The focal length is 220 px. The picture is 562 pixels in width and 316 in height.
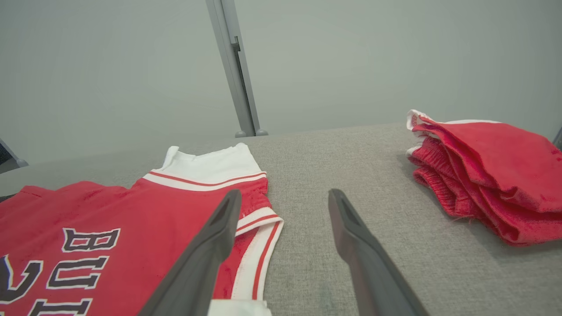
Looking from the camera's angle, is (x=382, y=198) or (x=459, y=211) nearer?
(x=459, y=211)

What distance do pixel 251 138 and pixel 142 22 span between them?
19.58 inches

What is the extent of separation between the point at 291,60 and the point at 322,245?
1.789 feet

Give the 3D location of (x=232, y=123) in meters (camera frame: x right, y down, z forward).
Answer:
(-0.154, -0.172, 0.704)

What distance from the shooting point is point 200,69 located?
2.017 feet

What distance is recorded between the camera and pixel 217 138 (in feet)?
2.419

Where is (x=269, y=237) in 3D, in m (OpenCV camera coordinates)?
(-0.009, 0.051, 0.181)

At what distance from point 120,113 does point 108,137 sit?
0.417 ft

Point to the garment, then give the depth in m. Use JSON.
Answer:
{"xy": [132, 219], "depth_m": 0.209}

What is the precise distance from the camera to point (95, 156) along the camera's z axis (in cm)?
41.8

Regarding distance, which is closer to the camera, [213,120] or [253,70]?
[253,70]

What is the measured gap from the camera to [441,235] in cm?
16.9

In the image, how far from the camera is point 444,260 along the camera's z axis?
0.153m

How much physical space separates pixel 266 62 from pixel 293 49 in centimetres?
7.9

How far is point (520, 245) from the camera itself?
0.146 meters

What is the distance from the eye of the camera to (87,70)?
0.633 meters

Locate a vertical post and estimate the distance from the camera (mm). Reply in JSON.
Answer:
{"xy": [233, 65], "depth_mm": 608}

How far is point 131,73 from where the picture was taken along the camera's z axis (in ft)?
2.073
